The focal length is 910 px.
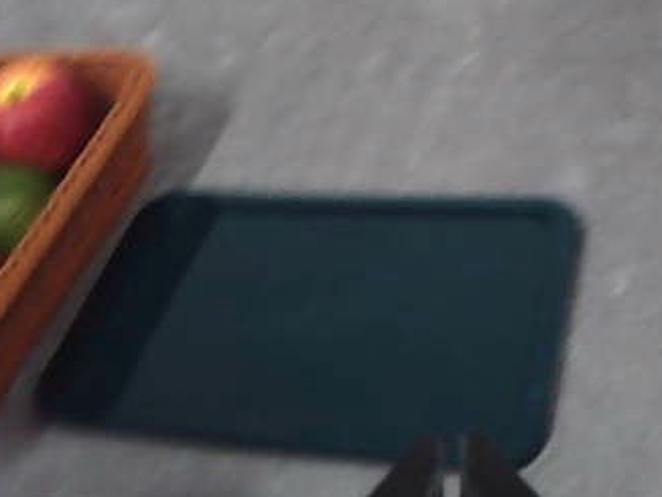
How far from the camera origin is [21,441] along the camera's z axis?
48.9 centimetres

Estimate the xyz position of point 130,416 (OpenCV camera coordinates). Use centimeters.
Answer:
(-9.8, 8.4, 47.1)

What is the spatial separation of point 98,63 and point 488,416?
0.34m

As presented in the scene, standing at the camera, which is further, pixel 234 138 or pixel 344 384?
pixel 234 138

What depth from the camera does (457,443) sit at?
0.40 meters

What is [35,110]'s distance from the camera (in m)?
0.56

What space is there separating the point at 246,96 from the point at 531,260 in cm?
26.0

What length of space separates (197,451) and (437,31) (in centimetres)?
32.8

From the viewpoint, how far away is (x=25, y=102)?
22.04 inches

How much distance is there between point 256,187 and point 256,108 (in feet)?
0.26

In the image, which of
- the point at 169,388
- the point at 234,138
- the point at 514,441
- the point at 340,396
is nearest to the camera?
the point at 514,441

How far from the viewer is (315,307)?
0.48 meters

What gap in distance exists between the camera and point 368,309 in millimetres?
470

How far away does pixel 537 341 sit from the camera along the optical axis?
421mm

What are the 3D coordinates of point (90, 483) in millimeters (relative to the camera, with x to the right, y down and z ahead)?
(-114, 113, 458)

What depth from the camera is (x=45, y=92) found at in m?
0.56

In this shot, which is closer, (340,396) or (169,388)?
(340,396)

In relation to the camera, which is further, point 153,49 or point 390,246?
point 153,49

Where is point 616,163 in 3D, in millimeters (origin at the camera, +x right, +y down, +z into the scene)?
(156, -47, 489)

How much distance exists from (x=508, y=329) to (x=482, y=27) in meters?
0.26

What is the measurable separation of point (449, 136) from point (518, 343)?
16.4 cm

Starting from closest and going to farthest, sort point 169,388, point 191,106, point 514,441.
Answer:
point 514,441, point 169,388, point 191,106

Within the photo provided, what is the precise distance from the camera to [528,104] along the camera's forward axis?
0.54 m
